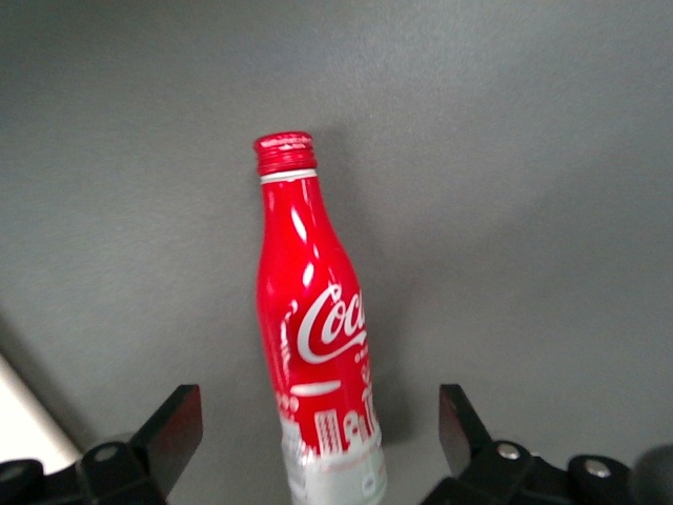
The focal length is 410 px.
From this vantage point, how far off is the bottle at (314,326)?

I'd estimate 17.8 cm.

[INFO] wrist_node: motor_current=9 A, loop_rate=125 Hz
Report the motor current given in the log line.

9 A

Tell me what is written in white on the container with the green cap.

The cap is red, not green, and the white lettering on the container is the Coca-Cola logo.

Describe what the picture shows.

A red and white Coca-Cola bottle lies on a plain grey surface, with the black jaws of a gripper visible at the bottom left and right.

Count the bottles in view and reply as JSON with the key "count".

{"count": 1}

